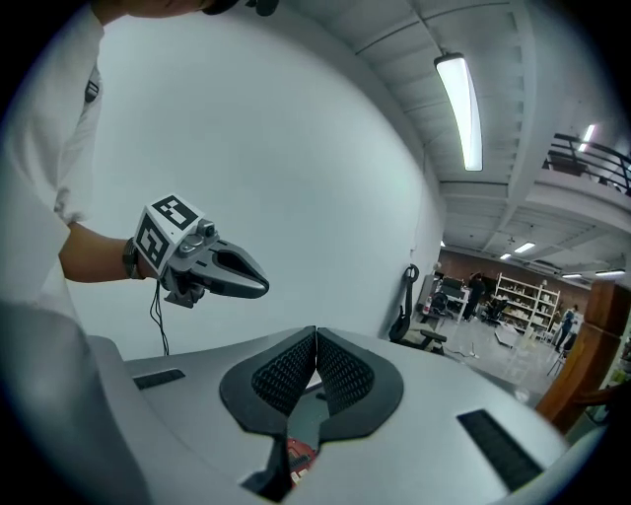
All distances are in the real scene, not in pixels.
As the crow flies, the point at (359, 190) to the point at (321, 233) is 34.6 cm.
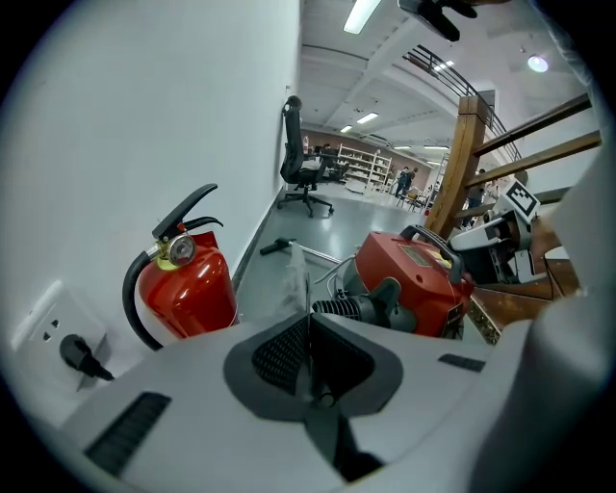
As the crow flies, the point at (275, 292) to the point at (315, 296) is 17.7 cm.
